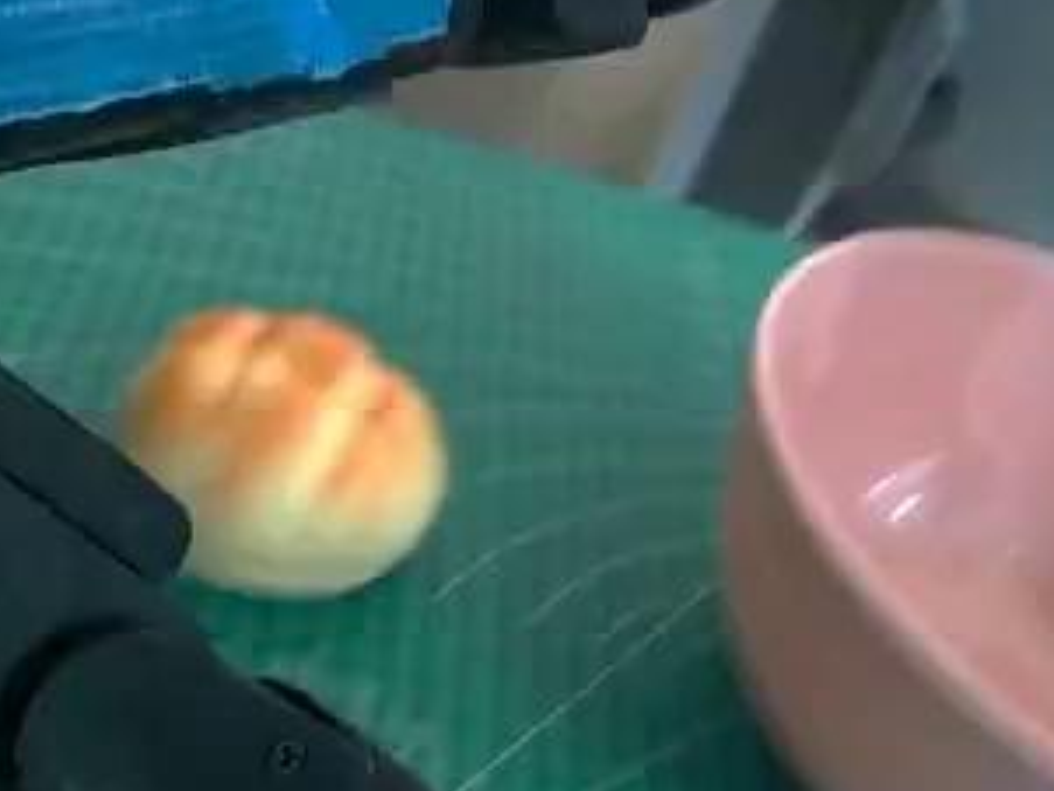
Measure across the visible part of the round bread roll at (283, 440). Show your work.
True size: about 6.9 cm
Endpoints: (283, 313), (283, 596)
Apparent size = 596 - 313 = 283 px
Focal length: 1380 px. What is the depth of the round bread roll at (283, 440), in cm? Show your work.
Depth = focal length * true size / apparent size = 1380 * 6.9 / 283 = 33.6 cm
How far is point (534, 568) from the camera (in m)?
0.371
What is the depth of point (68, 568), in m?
0.087
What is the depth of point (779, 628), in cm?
28.0
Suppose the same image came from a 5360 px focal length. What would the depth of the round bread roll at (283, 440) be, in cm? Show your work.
Depth = focal length * true size / apparent size = 5360 * 6.9 / 283 = 130.7 cm
